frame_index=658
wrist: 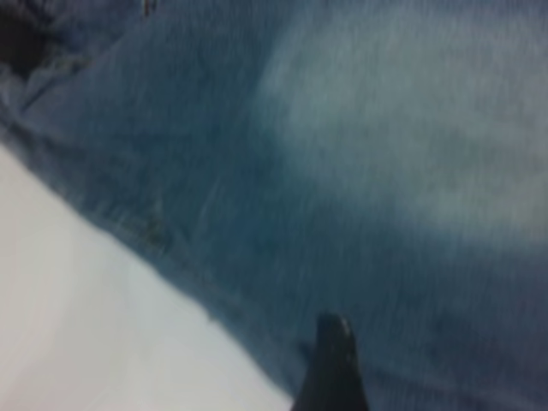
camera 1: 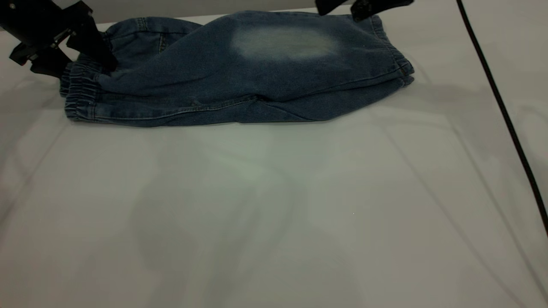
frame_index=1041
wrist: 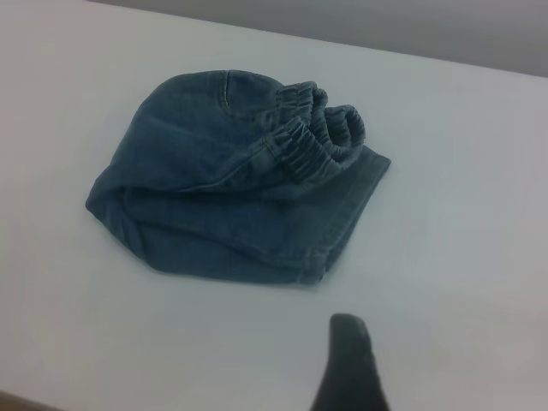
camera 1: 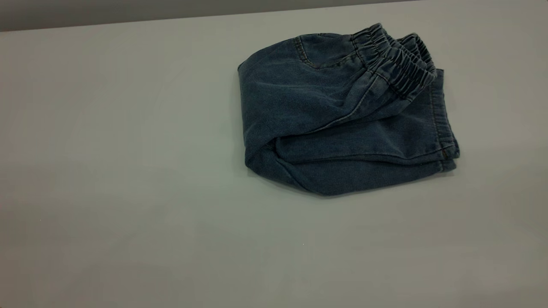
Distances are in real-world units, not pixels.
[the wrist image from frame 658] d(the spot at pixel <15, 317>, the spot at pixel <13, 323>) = 0.5 centimeters.
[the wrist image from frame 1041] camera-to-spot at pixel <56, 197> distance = 56.0 centimeters.
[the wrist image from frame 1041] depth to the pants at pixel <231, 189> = 52.9 centimeters.
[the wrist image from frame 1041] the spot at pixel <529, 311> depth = 49.5 centimeters.
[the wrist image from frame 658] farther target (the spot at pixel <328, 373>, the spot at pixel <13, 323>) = The spot at pixel <13, 323>.
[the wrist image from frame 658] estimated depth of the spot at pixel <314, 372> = 9.6 centimeters.
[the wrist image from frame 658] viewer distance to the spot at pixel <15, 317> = 34.4 centimeters.
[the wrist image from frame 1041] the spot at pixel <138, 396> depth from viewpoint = 41.6 centimeters.
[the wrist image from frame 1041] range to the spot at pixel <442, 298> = 50.2 centimeters.
